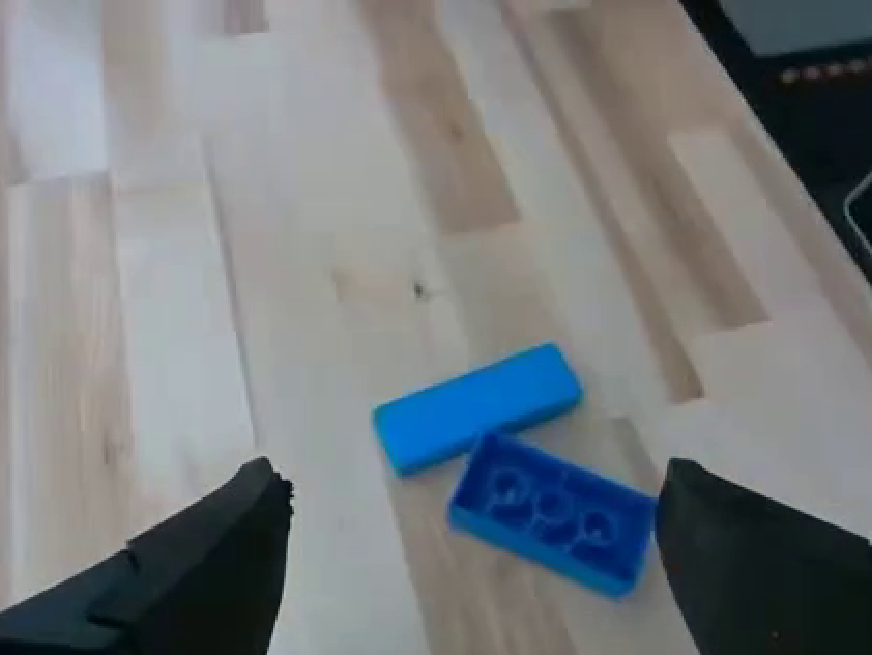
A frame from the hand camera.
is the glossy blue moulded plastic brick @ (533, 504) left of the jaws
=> no
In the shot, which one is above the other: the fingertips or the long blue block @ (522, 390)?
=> The long blue block @ (522, 390) appears above the fingertips in the shot.
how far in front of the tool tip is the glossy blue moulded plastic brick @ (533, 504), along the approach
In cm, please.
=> Depth-wise, along the approach, the glossy blue moulded plastic brick @ (533, 504) lies in front of the fingers by 10.1 cm.
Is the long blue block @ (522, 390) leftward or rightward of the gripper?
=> Relative to the end effector, the long blue block @ (522, 390) falls on the right.
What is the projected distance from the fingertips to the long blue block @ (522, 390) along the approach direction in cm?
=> The approach depth from the fingertips to the long blue block @ (522, 390) is about 13.7 cm.
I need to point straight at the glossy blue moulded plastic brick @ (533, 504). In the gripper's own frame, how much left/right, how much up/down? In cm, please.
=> The sideways and vertical offset from the gripper's axis to the glossy blue moulded plastic brick @ (533, 504) is 3.2 cm to the right and 6.1 cm down.
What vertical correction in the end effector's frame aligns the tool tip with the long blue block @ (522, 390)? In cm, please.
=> The up/down offset of the long blue block @ (522, 390) from the tool axis, in the tool frame, is 3.4 cm down.
